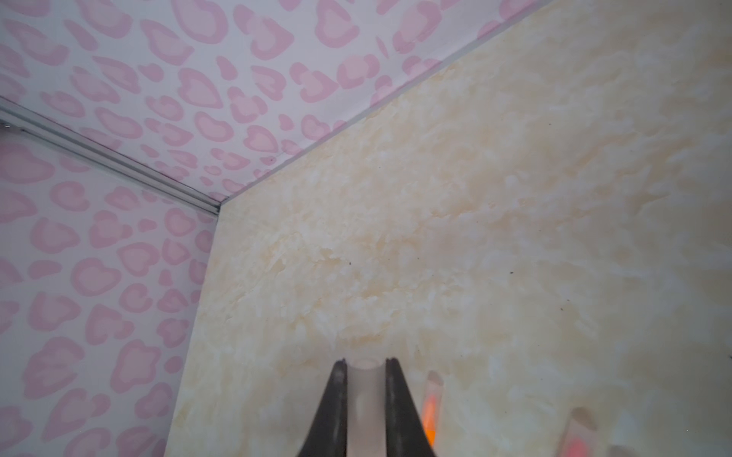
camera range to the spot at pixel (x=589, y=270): 0.215 m
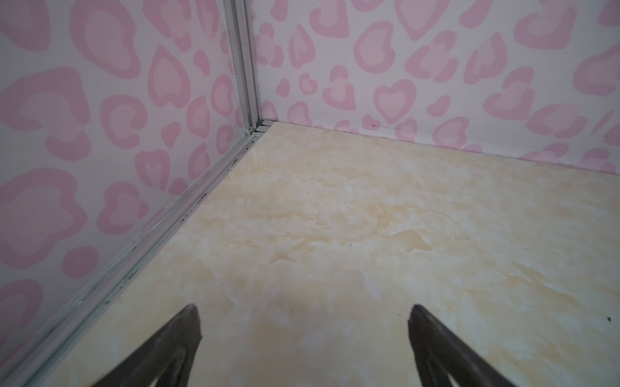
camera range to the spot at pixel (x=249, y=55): 0.421 m
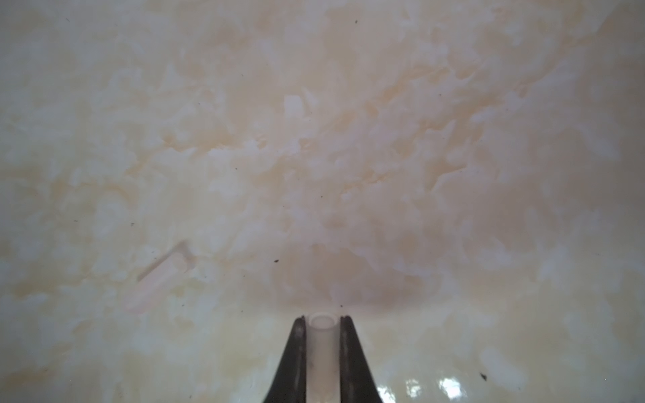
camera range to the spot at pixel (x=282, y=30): 0.155 m
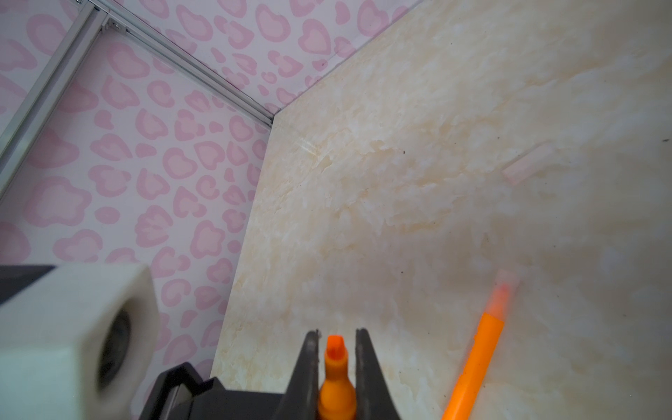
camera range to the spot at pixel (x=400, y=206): 0.285 m
